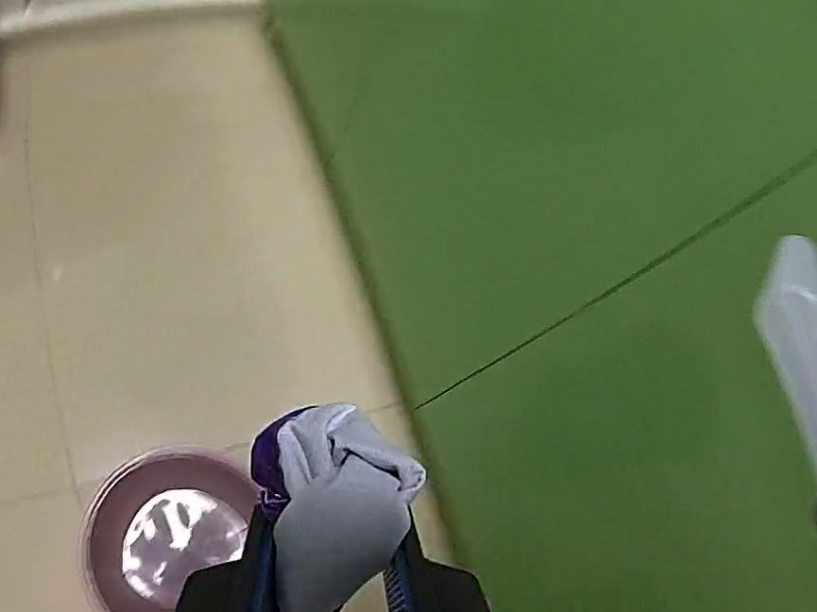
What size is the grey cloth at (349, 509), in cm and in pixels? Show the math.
Physical size ≈ 3.8 cm
Opposite edges: (346, 600), (353, 405)
Size in pixels = √((353 − 346)² + (600 − 405)²) = 195 px
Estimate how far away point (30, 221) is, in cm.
77.1
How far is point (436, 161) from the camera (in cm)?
59.2
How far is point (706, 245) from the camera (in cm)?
31.1
